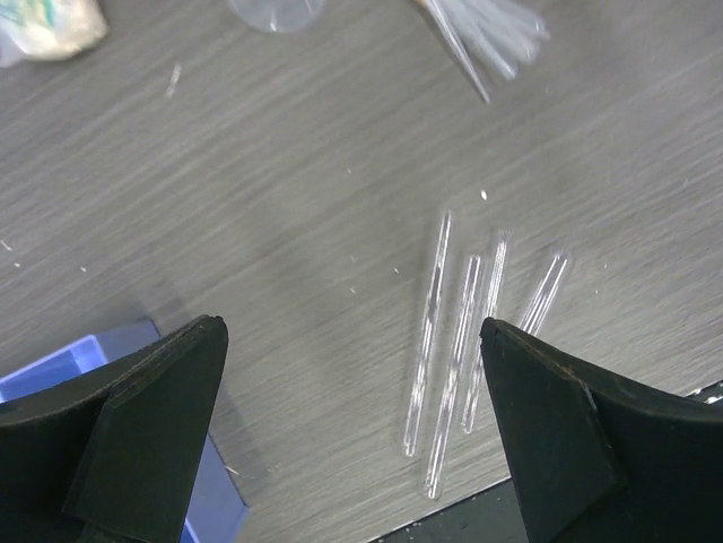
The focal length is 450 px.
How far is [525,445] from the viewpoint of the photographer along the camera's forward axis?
0.112m

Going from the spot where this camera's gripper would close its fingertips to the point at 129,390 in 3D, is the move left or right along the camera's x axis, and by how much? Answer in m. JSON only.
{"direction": "left", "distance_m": 0.042}

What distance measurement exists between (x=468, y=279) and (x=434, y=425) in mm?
109

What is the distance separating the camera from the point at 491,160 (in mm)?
307

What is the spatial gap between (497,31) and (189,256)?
0.261m

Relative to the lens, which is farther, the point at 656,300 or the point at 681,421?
the point at 656,300

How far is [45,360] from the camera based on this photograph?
26.7 cm

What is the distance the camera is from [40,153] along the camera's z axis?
337 millimetres

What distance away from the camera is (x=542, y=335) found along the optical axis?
31.2 centimetres

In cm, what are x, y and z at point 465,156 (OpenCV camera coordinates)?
(7.2, -8.2, 30.8)

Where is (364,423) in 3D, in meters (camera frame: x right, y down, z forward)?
(0.001, 0.110, 0.328)

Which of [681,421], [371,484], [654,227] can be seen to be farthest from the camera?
[371,484]

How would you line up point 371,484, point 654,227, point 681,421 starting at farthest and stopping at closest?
point 371,484
point 654,227
point 681,421

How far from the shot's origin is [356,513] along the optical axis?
33.3 centimetres

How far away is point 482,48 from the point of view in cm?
28.5

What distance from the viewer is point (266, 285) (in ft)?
1.073

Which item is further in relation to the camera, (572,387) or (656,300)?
(656,300)

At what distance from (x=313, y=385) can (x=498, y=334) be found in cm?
22.1

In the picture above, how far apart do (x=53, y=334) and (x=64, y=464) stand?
1.120ft

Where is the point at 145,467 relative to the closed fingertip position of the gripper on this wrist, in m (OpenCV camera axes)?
(-0.043, 0.023, -0.056)

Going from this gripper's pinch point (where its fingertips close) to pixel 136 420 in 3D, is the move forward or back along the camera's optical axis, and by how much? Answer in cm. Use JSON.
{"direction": "back", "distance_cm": 6.0}

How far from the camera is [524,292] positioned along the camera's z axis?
12.24 inches

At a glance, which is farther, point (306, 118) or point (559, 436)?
point (306, 118)

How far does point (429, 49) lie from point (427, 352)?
0.697 feet

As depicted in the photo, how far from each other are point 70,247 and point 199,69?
0.168 meters

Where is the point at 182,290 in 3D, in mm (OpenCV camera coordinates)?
(-136, 12, 333)

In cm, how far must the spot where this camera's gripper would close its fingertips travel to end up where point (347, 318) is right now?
17.5
